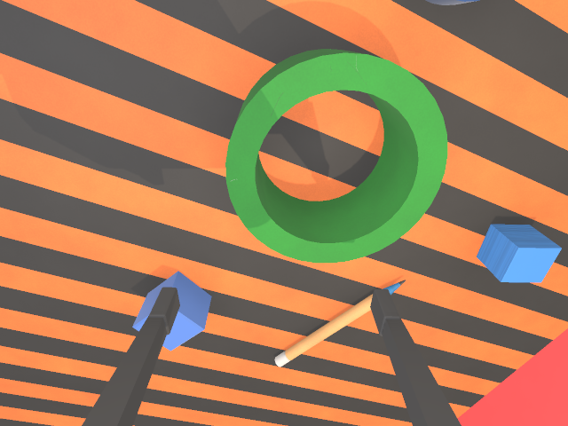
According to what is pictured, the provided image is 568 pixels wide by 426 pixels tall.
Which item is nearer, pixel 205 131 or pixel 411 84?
pixel 411 84

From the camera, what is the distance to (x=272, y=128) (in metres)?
0.179

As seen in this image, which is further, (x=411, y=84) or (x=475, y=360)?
(x=475, y=360)

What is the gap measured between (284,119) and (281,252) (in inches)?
2.99

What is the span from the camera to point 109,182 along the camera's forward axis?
0.626 ft

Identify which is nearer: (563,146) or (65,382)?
(563,146)

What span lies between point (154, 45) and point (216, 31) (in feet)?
0.106

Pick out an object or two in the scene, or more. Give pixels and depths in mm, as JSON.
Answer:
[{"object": "block", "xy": [187, 312], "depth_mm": 209}, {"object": "cube", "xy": [517, 253], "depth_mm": 197}, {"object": "pen", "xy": [329, 328], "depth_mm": 255}]

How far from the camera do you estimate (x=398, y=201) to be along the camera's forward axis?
6.18 inches

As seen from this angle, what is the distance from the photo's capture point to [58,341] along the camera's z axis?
0.259 meters

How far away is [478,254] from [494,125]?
98mm

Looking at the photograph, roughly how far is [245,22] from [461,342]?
31.1 cm

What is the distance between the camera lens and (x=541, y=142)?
0.628ft

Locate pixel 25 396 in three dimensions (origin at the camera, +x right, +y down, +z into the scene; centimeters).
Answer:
(-24.7, 17.5, 29.4)

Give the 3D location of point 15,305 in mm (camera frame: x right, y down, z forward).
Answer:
(-207, 71, 237)

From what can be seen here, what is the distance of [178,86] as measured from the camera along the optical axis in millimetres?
166

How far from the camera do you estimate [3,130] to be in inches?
6.80

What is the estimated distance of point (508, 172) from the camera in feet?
0.658
